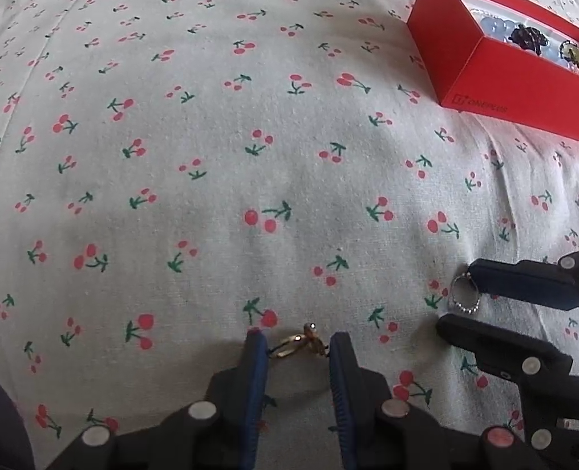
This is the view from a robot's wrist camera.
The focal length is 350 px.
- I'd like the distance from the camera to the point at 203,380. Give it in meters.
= 0.115
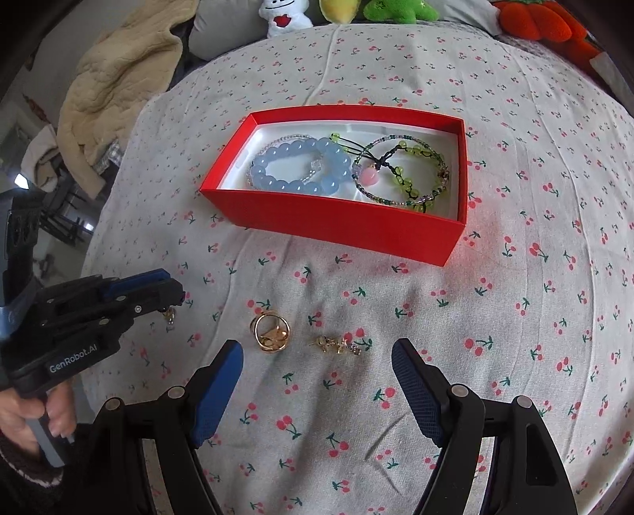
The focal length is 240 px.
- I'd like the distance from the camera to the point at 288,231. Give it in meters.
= 0.185
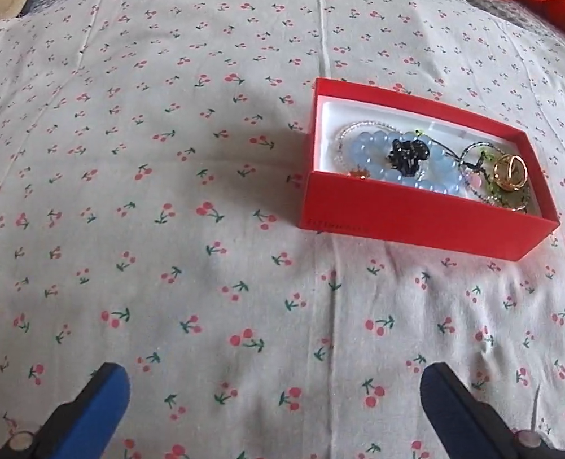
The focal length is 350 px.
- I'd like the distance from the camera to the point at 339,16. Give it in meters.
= 0.363
